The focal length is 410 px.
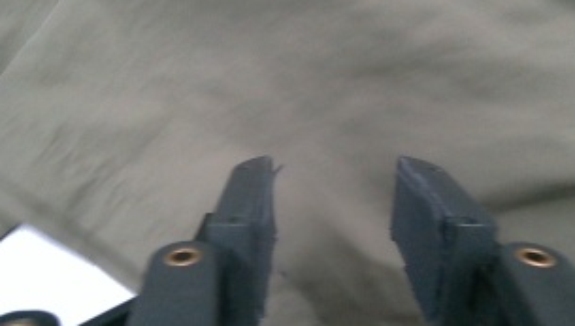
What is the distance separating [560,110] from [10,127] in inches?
8.86

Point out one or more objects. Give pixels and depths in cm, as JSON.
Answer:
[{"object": "cloth", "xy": [327, 66], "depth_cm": 17.5}]

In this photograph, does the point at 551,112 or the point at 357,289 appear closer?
the point at 357,289

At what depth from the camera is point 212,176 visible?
16.2 cm

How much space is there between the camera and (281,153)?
166 mm

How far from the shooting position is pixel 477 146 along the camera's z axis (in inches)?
6.02

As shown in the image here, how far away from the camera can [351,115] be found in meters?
0.167

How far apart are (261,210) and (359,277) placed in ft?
0.208

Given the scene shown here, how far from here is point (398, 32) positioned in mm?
173

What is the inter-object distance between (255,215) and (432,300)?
0.039 m

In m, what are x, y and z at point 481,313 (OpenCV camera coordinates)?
(0.036, 0.028, 0.073)

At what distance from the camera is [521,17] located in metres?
0.175

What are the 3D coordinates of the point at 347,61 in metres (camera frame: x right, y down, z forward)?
(0.026, -0.043, 0.174)

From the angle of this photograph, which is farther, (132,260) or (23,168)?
(23,168)

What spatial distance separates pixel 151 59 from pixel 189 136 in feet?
0.150

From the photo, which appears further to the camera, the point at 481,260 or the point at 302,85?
the point at 302,85

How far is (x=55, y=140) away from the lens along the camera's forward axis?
0.171m

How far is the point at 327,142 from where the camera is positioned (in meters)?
0.166
